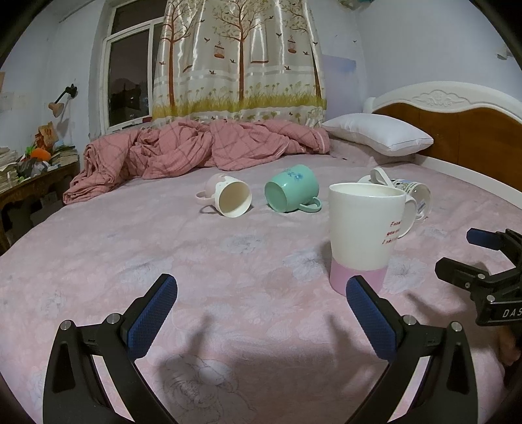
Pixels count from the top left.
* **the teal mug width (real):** 117 millimetres
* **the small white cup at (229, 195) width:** 75 millimetres
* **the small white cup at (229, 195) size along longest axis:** 111 millimetres
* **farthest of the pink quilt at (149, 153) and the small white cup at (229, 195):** the pink quilt
